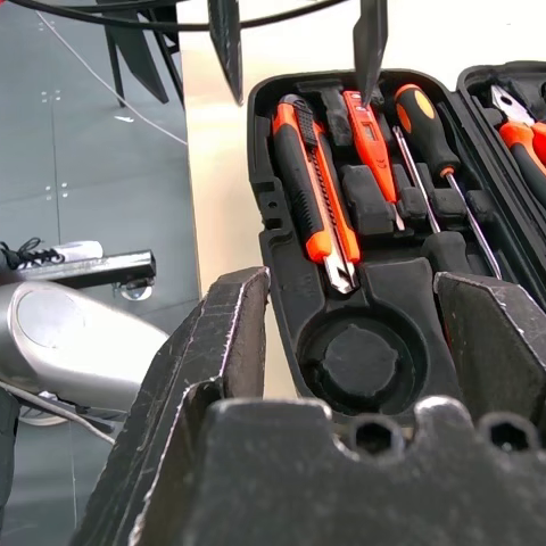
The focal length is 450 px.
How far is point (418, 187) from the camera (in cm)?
26.7
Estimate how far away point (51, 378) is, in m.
0.341
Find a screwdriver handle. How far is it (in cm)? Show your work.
Location: (421, 122)
Edge pixels: (409, 138), (440, 122)
Apparent size = sqrt((440 - 409)^2 + (138 - 122)^2) = 35 px
Real size ≈ 2.2 cm
Depth = focal length * real size / apparent size = 450 * 2.2 / 35 = 28.3 cm
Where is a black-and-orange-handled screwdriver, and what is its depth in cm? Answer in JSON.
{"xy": [307, 170], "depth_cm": 26.0}
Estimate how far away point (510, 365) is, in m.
0.068
